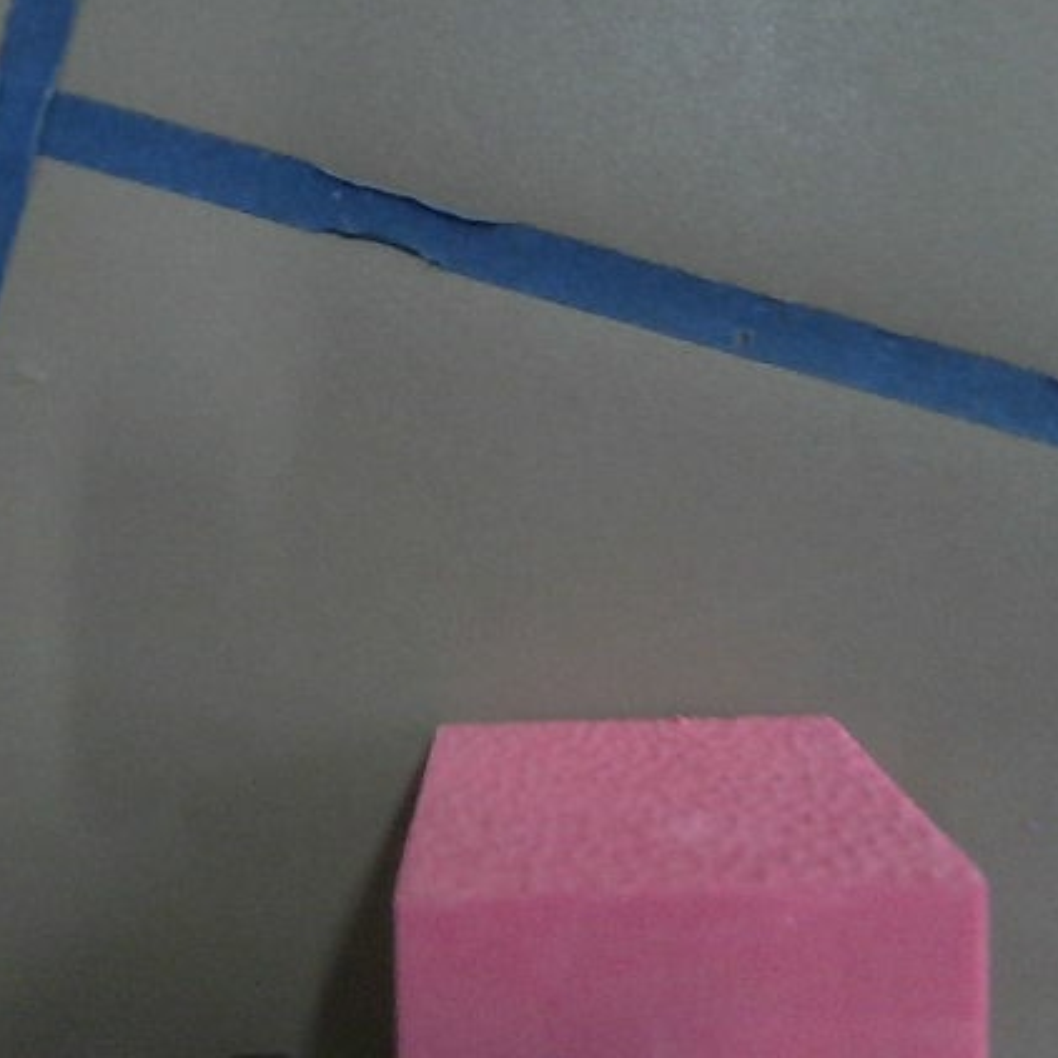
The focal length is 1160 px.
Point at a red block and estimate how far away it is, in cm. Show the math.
Position in the image: (628, 888)
Edges: (399, 887), (984, 887)
Size in pixels = 984 - 399 = 585 px
True size ≈ 5.8 cm
Distance = focal length · true size / size in pixels = 1160 · 5.8 / 585 = 11.5 cm
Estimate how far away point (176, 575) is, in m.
0.176
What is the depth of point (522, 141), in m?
0.174
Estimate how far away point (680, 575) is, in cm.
17.7
